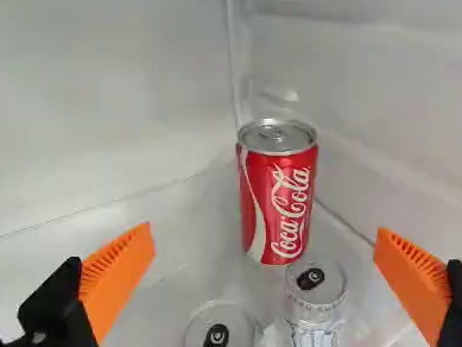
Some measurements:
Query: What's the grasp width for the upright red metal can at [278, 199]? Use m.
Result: The upright red metal can at [278, 199] is approximately 0.054 m in width.
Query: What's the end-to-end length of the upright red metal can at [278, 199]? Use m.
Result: In the real world, the longest dimension of the upright red metal can at [278, 199] is about 0.111 m.
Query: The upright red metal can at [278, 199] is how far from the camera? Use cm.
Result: In camera coordinates, the upright red metal can at [278, 199] has a depth of 18.8 cm.
